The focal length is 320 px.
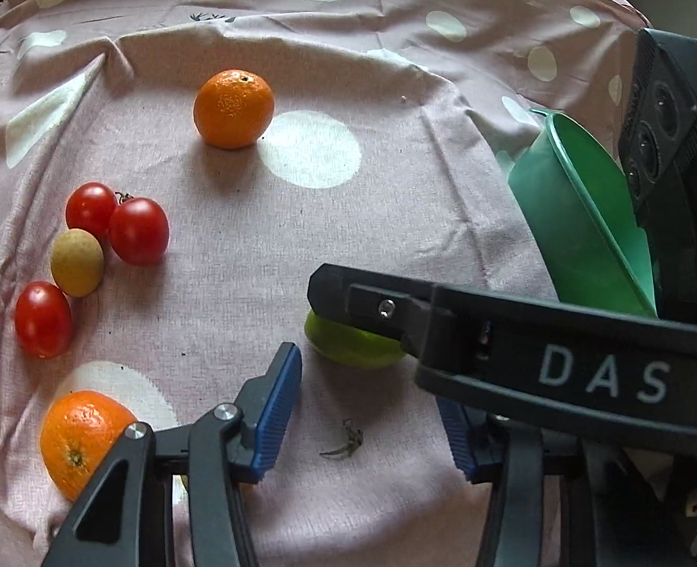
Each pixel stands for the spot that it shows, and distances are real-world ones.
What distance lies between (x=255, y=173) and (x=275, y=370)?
4.43 inches

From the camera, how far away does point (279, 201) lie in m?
0.162

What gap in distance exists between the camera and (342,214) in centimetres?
17.2

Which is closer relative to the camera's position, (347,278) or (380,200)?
(347,278)

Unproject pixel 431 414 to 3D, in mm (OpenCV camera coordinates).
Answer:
(38, 62, 139)

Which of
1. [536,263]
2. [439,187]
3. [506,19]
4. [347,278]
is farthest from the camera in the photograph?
[506,19]

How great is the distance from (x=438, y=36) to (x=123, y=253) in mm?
457

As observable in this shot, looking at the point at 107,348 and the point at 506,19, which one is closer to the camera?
the point at 107,348

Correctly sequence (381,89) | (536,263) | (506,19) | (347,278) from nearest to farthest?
(347,278)
(536,263)
(381,89)
(506,19)

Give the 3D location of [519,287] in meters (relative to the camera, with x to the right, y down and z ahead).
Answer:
(0.098, 0.003, 0.165)

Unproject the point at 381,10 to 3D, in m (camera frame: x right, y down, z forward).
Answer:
(0.035, -0.347, 0.296)

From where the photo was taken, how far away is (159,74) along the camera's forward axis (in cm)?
15.7

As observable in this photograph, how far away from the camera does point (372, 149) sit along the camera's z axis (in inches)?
7.98

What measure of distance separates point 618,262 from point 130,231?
9.21 inches

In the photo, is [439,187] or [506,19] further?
[506,19]

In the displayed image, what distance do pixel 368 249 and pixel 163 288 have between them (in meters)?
0.104

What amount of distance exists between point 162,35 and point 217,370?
0.733 feet

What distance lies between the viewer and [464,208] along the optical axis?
18.5 cm

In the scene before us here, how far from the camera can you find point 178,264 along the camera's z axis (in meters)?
0.130

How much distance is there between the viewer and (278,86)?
0.192 meters

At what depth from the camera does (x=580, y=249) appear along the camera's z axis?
0.147m

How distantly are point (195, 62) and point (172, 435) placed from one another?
221 mm

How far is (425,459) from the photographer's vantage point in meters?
0.120
